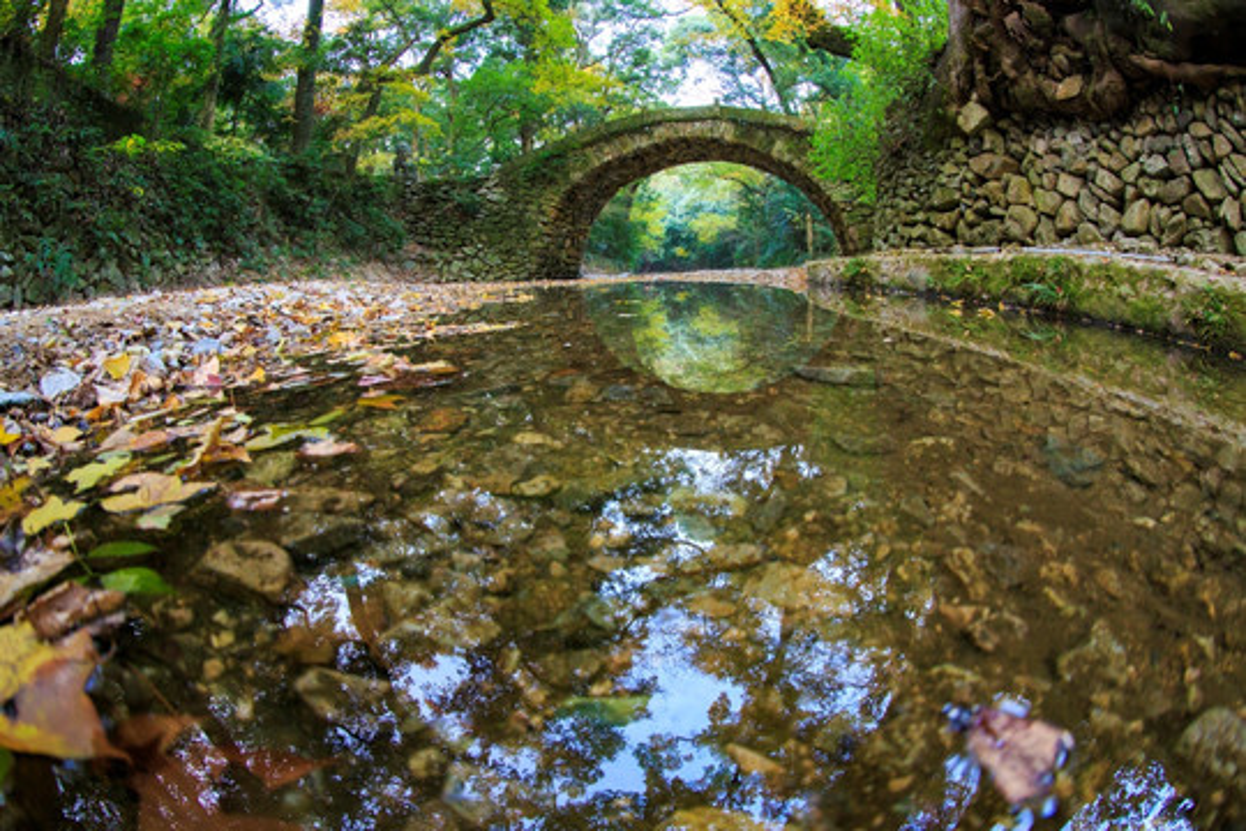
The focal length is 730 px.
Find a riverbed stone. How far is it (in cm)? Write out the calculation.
Pixel: (344, 698)
Edge pixels: (296, 682), (393, 716)
Size in pixels = sqrt((393 - 296)^2 + (716 - 682)^2) = 103 px
Actual size: about 10.4 cm
Depth = focal length * actual size / size in pixels = 730 * 10.4 / 103 = 73.7 cm
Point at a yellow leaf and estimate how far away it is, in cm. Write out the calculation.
Pixel: (151, 492)
Edge pixels: (100, 504), (215, 485)
Size in pixels = sqrt((215 - 100)^2 + (504 - 485)^2) = 117 px
Actual size: about 13.8 cm
Depth = focal length * actual size / size in pixels = 730 * 13.8 / 117 = 86.1 cm
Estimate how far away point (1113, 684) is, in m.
0.74
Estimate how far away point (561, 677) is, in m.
0.75
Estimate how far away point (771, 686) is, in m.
0.75
